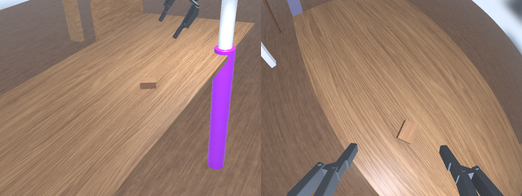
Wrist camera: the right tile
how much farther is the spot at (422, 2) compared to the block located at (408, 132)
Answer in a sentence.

The gap is 62.5 inches.

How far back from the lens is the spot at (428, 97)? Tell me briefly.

Maybe 17.6 inches.

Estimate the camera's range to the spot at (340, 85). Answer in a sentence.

That's 16.0 inches.

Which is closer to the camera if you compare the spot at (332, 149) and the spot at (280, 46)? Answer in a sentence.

The spot at (332, 149) is closer to the camera.

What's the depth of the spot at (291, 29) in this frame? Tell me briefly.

About 49.8 inches from the camera.

